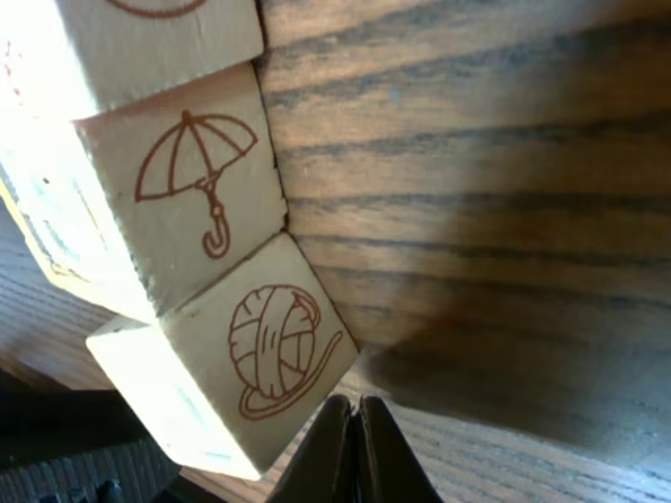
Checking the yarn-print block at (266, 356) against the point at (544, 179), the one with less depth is the point at (544, 179).
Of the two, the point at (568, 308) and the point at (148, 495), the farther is the point at (148, 495).
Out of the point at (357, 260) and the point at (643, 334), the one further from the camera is the point at (357, 260).
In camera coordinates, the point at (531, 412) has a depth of 3.2 in.
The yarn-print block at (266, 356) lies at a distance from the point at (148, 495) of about 2.4 in.
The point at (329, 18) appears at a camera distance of 2.6 in.
